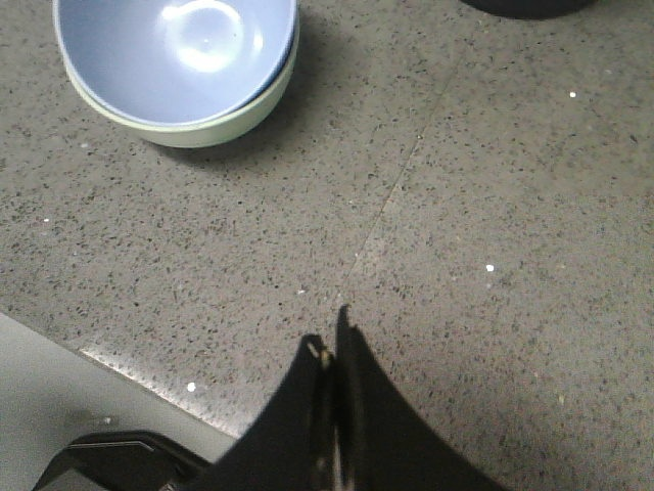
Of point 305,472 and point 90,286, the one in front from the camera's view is point 305,472.
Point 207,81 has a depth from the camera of thirty-two centimetres.
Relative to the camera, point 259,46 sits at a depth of thirty-two centimetres.
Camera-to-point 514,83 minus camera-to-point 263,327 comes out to five centimetres.
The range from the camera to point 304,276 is twenty-nine centimetres.
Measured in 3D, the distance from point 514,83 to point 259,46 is seventeen centimetres.
